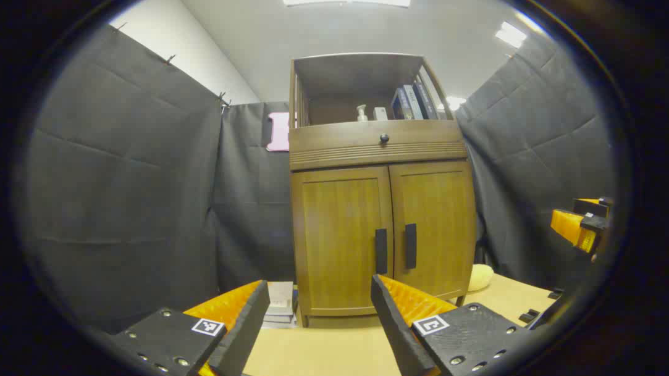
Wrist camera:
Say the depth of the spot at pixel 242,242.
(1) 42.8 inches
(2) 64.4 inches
(1) 42.8 inches

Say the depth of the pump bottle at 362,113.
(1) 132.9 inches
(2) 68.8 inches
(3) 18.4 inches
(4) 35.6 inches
(4) 35.6 inches

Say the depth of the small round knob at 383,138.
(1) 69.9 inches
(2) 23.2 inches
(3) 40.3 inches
(2) 23.2 inches

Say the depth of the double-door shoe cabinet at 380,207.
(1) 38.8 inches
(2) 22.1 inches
(2) 22.1 inches

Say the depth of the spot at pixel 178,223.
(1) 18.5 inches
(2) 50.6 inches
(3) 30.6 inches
(3) 30.6 inches

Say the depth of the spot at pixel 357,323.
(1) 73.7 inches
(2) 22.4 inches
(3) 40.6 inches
(2) 22.4 inches

